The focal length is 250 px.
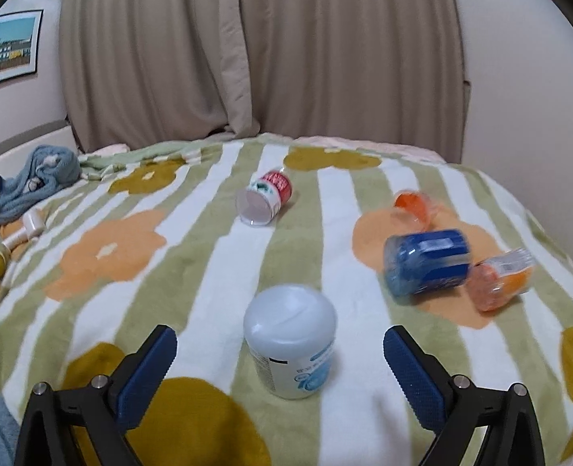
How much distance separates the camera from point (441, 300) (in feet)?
0.732

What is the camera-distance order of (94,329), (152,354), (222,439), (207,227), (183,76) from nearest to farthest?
(152,354), (222,439), (94,329), (207,227), (183,76)

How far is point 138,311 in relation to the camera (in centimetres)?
22.9

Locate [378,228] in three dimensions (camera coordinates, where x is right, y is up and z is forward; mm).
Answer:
(141, 9, 364)

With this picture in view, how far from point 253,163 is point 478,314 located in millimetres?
578

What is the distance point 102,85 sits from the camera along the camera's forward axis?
2.706ft

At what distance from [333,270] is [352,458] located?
21.0 centimetres

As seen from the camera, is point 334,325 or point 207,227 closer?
point 334,325

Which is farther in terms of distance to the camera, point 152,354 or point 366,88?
point 366,88

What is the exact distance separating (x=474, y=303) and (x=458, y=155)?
3.280 feet

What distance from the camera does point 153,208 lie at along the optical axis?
490 mm

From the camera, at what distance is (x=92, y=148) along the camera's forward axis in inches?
38.49

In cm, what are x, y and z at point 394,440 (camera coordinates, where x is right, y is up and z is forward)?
(8.1, -14.7, 11.9)

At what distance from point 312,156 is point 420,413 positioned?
605mm

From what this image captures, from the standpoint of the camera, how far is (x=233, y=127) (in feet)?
2.651

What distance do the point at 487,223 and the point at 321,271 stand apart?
346mm

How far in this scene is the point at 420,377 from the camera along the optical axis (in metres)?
0.068

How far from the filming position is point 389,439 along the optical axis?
12.1 cm

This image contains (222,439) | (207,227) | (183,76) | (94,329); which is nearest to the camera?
(222,439)

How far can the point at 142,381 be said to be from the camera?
0.065 m

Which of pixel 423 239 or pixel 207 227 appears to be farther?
pixel 207 227

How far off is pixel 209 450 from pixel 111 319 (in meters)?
0.180

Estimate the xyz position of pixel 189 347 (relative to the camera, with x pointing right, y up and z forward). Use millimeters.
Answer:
(-89, -104, 198)
